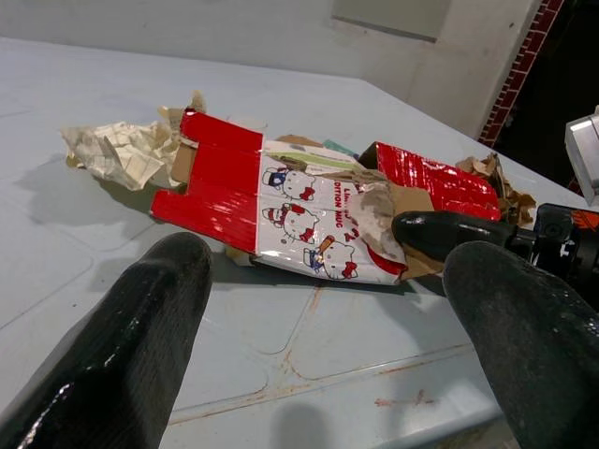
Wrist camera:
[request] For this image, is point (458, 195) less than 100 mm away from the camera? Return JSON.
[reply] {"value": false}
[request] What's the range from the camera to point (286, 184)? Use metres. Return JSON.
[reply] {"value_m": 0.248}
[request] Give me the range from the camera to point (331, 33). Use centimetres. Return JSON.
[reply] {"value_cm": 83.8}
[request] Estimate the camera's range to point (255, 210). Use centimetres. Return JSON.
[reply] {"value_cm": 22.8}
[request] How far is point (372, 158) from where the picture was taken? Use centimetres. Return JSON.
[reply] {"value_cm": 30.4}
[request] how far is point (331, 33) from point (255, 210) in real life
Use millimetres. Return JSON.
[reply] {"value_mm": 747}
